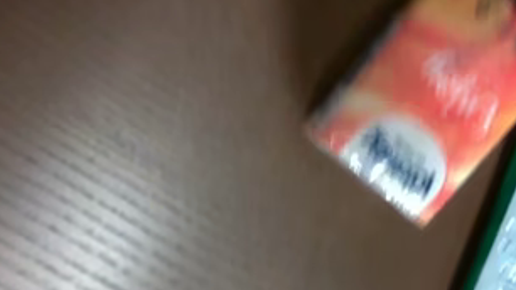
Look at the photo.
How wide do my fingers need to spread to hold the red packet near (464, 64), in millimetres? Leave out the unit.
52
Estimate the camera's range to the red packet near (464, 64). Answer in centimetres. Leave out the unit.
17.8
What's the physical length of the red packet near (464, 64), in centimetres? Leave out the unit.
7.5
